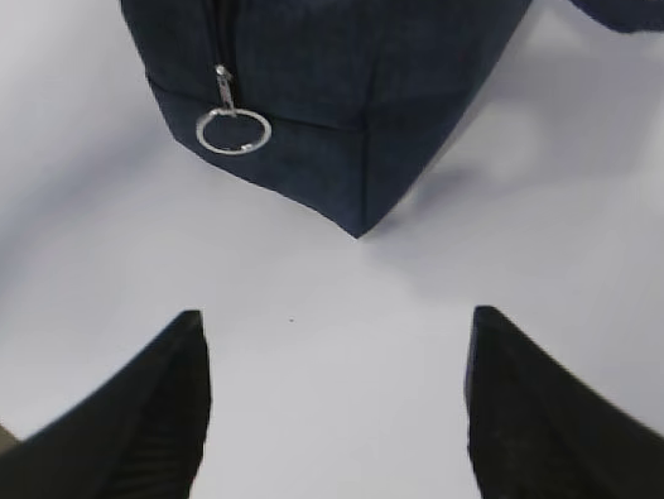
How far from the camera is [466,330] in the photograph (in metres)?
0.308

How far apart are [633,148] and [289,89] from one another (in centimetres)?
20.8

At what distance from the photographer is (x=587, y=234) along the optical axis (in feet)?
1.050

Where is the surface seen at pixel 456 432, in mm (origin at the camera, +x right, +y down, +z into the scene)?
(58, 85, 292)

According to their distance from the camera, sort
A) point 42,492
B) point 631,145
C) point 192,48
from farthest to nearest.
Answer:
point 631,145
point 192,48
point 42,492

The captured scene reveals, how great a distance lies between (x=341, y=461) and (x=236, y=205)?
0.142 metres

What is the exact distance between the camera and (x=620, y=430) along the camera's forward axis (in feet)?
0.259

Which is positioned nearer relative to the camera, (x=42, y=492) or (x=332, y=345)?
(x=42, y=492)

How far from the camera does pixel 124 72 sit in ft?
1.218

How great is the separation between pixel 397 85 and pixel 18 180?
238 mm

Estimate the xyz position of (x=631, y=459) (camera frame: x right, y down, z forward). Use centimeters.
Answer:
(3.4, 2.4, 7.2)

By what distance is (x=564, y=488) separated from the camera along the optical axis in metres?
0.074

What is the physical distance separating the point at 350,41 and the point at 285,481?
19.8 centimetres

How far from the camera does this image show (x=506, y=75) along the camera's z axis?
1.166 feet

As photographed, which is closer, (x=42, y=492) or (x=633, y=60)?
(x=42, y=492)

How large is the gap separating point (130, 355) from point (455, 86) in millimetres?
203

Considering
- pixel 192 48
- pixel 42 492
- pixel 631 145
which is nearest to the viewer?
pixel 42 492

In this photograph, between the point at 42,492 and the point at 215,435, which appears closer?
the point at 42,492

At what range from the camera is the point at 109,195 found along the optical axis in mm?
345

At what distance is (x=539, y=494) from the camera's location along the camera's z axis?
0.083 meters

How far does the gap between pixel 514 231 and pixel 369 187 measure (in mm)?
88

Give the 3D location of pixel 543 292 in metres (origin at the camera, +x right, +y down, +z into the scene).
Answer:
(0.106, 0.021, 0.311)

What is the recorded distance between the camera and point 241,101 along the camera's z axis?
0.245 m
